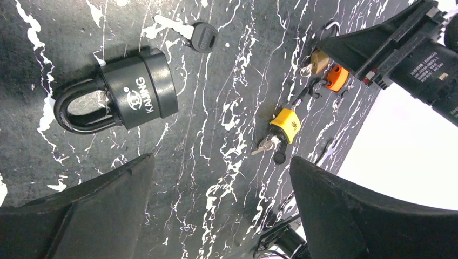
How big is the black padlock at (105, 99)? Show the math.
Actual size ≈ 8.7 cm
Edges: (55, 116), (172, 78)
Size in pixels = √((172 - 55)² + (116 - 78)²) = 123 px
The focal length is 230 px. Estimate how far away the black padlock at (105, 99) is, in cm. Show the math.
Depth = focal length × actual size / size in pixels = 230 × 8.7 / 123 = 16.3 cm
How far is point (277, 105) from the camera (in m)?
0.351
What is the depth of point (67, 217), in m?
0.068
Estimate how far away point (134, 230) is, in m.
0.117
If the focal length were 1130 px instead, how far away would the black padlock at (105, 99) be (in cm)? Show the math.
Depth = focal length × actual size / size in pixels = 1130 × 8.7 / 123 = 79.9 cm
